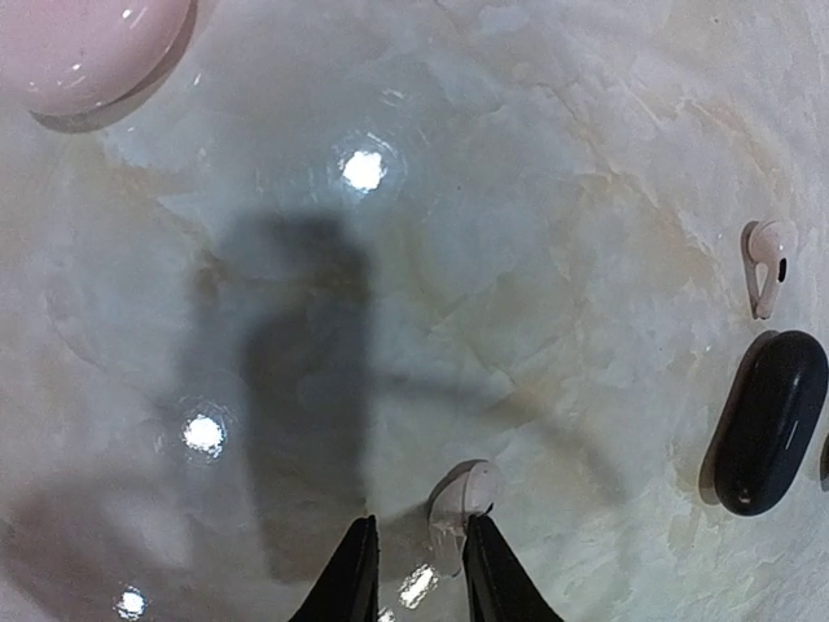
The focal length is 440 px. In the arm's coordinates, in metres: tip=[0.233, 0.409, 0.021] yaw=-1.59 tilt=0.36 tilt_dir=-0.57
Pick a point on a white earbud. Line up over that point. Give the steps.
White earbud: pixel (461, 499)
Going straight down, the gripper lands at: (413, 513)
Offset right in the image ≈ 0.012 m
Offset up in the image ≈ 0.003 m
Image right, in the arm's axes = (cos(yaw), sin(yaw)) = (cos(-1.59), sin(-1.59)) = (-0.019, -1.000)
Image up, in the arm's axes = (-sin(yaw), cos(yaw)) = (1.000, -0.019)
Move = offset right × image right + offset up × image up = 0.012 × (-0.019, -1.000) + 0.003 × (1.000, -0.019) = (0.003, -0.012) m
Target = tip + move = (0.233, 0.409) + (0.003, -0.012) = (0.236, 0.397) m
Distance to move = √(0.003² + (-0.012)²) = 0.012 m
Lined up before moving (within 0.02 m)? 0.012 < 0.02, so yes
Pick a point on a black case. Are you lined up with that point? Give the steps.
Black case: pixel (767, 423)
Going straight down, the gripper lands at: (413, 513)
Offset right in the image ≈ 0.111 m
Offset up in the image ≈ 0.012 m
Image right, in the arm's axes = (cos(yaw), sin(yaw)) = (cos(-1.59), sin(-1.59)) = (-0.019, -1.000)
Image up, in the arm's axes = (-sin(yaw), cos(yaw)) = (1.000, -0.019)
Move = offset right × image right + offset up × image up = 0.111 × (-0.019, -1.000) + 0.012 × (1.000, -0.019) = (0.010, -0.111) m
Target = tip + move = (0.233, 0.409) + (0.010, -0.111) = (0.243, 0.298) m
Distance to move = √(0.010² + (-0.111)²) = 0.111 m
Lined up (within 0.02 m)? 0.111 ≥ 0.02, so no
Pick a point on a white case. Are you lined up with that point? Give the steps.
White case: pixel (78, 46)
Going straight down, the gripper lands at: (413, 513)
Offset right in the image ≈ -0.066 m
Offset up in the image ≈ 0.107 m
Image right, in the arm's axes = (cos(yaw), sin(yaw)) = (cos(-1.59), sin(-1.59)) = (-0.019, -1.000)
Image up, in the arm's axes = (-sin(yaw), cos(yaw)) = (1.000, -0.019)
Move = offset right × image right + offset up × image up = -0.066 × (-0.019, -1.000) + 0.107 × (1.000, -0.019) = (0.108, 0.064) m
Target = tip + move = (0.233, 0.409) + (0.108, 0.064) = (0.341, 0.473) m
Distance to move = √(0.108² + 0.064²) = 0.126 m
Lined up (within 0.02 m)? 0.126 ≥ 0.02, so no
